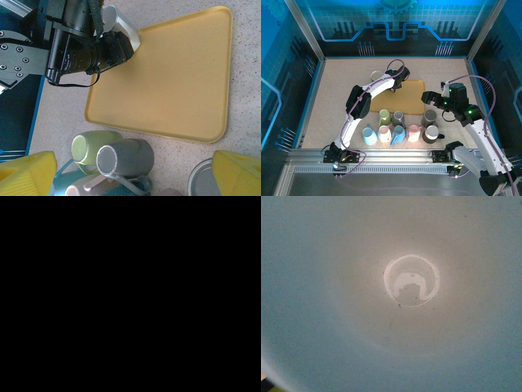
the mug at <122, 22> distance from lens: 34.9 centimeters
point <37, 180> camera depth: 7.7 centimeters
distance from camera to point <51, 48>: 19.9 centimeters
